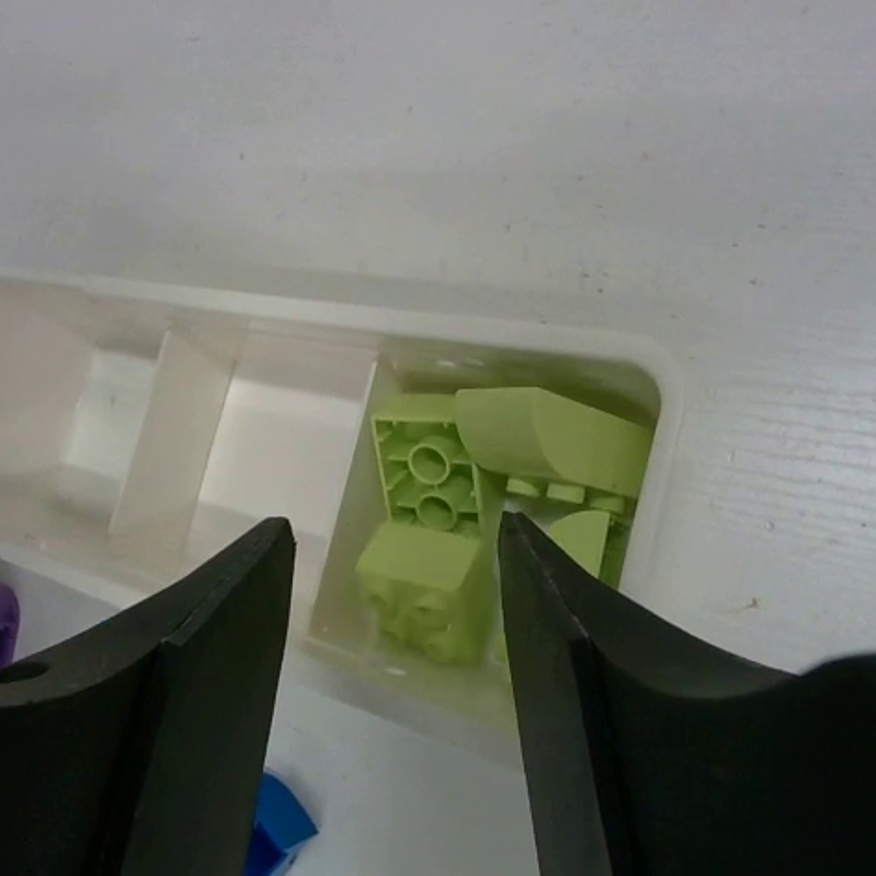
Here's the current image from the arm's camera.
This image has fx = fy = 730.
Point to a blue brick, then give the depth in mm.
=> [278, 825], 230mm
